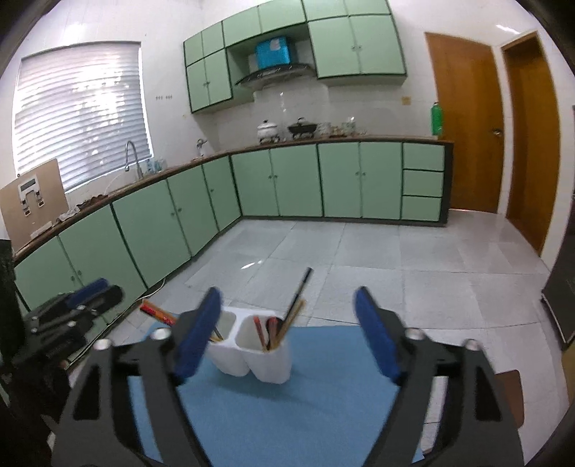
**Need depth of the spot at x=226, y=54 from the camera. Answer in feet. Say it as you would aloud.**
six feet

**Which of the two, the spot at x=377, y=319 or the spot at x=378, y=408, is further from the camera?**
the spot at x=378, y=408

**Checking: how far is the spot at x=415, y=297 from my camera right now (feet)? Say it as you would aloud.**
four feet

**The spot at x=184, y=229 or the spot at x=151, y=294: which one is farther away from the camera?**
the spot at x=184, y=229

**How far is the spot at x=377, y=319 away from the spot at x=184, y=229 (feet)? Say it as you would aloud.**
six feet

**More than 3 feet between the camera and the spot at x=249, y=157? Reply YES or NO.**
YES

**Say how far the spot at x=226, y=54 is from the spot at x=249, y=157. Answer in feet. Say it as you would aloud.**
four feet

